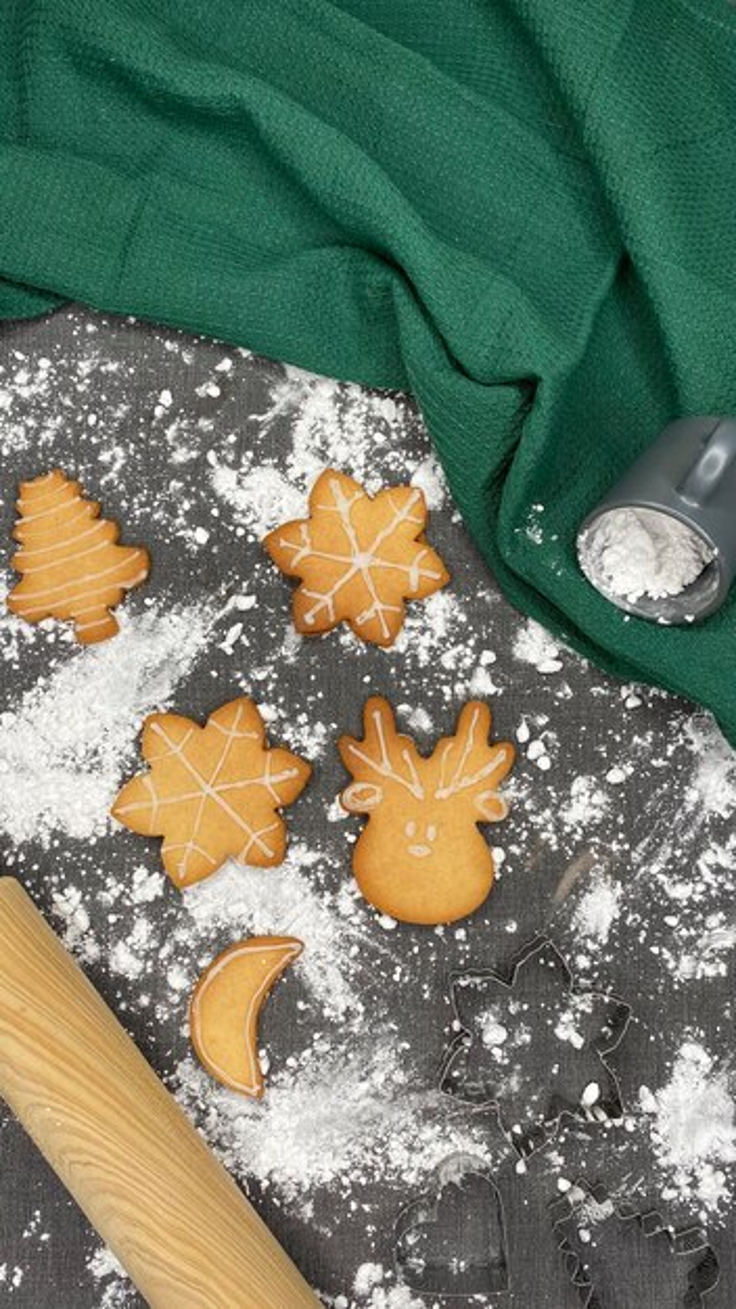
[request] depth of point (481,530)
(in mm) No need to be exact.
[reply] 838 mm
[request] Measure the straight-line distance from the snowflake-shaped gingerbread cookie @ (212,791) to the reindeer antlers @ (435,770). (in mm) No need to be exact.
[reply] 82 mm
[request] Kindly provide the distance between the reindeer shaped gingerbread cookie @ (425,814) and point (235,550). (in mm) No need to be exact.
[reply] 125 mm
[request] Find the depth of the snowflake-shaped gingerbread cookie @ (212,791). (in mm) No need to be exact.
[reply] 831 mm
